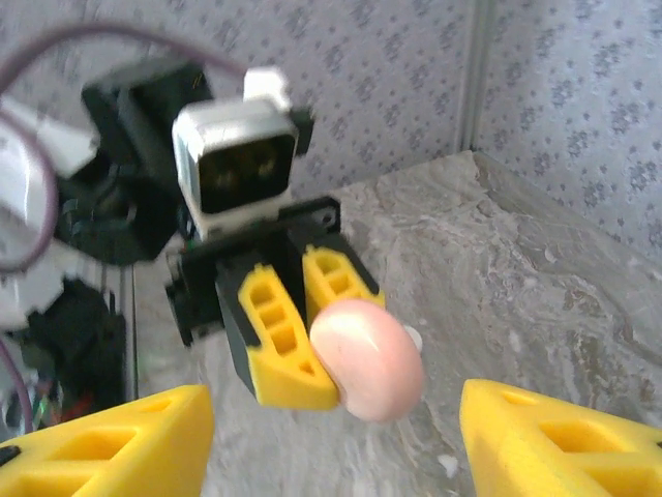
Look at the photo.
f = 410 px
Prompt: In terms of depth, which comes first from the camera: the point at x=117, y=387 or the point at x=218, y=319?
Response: the point at x=218, y=319

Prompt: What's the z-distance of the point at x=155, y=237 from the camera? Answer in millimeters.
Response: 280 mm

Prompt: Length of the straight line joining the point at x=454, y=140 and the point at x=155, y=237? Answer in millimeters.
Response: 787 mm

